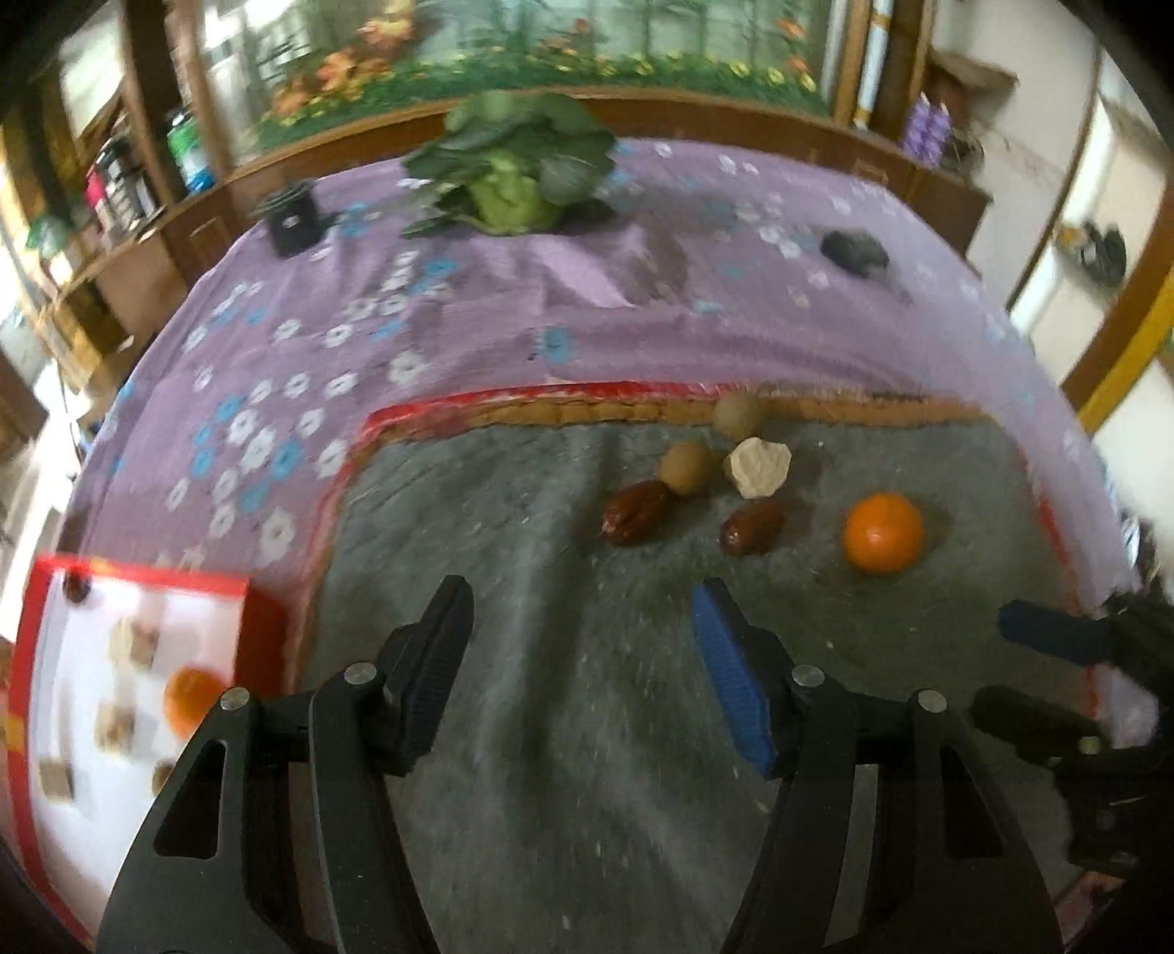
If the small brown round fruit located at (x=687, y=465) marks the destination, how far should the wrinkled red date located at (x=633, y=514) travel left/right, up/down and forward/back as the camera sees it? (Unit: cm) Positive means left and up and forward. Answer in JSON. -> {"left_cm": -2.1, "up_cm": 1.8, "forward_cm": 0.6}
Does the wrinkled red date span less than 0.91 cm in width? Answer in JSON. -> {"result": false}
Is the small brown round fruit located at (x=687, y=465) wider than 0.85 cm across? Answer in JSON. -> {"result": true}
